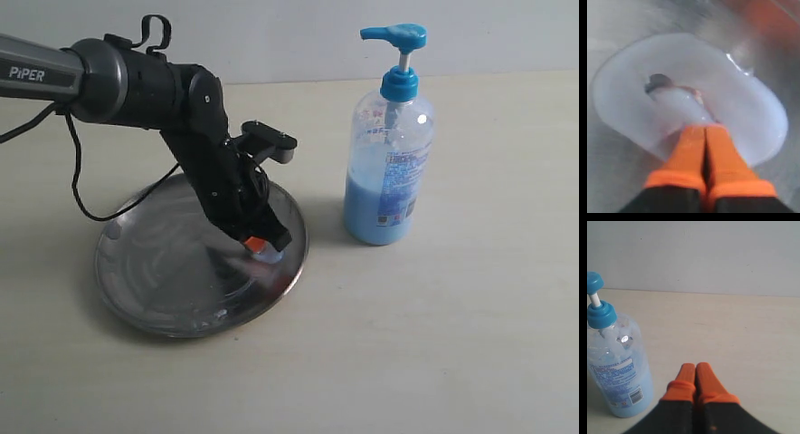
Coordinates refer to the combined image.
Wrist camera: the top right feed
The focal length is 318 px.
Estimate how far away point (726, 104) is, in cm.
12.0
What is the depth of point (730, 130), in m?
0.122
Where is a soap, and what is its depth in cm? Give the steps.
Location: (624, 90)
Opposite edges: (614, 55), (770, 158)
Size in pixels = √((770 − 614)² + (158 − 55)²) = 187 px
Real size ≈ 7.1 cm
Depth = focal length × real size ÷ size in pixels = 318 × 7.1 ÷ 187 = 12.1 cm
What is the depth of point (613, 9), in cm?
10.5
